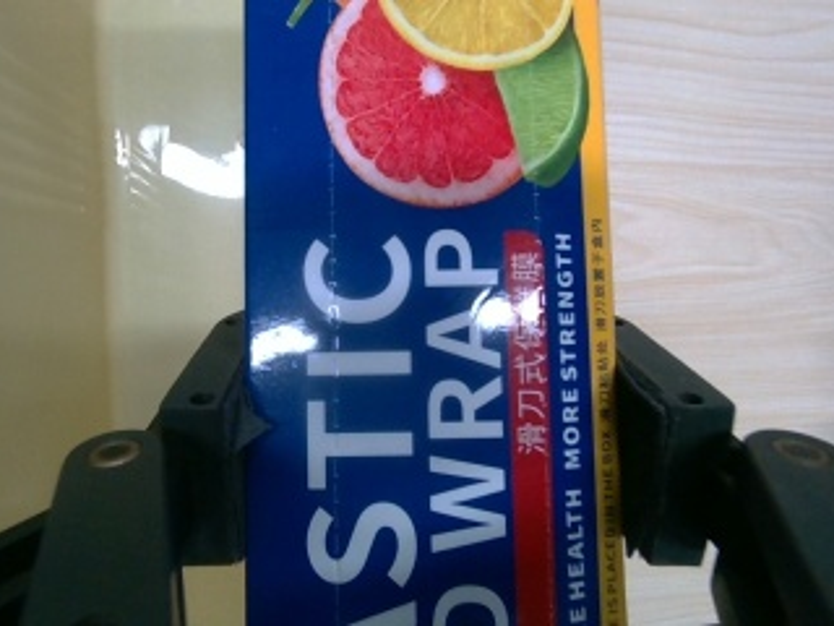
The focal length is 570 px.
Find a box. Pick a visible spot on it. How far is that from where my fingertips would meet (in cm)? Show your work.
Where the fingertips would meet: pixel (410, 350), depth ≈ 11.4 cm
Box: pixel (433, 499), depth ≈ 7.9 cm
Forward = object depth - fingertip depth = 7.9 - 11.4 = -3.5 cm
Right of the fingertips ≈ 0.0 cm
Down from the fingertips ≈ 1.8 cm
Straight-line distance = √(forward² + right² + down²) = √((-3.5)² + 0.0² + 1.8²) = 3.9 cm
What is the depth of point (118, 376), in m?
0.283
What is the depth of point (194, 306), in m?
0.290
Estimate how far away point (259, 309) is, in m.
0.081
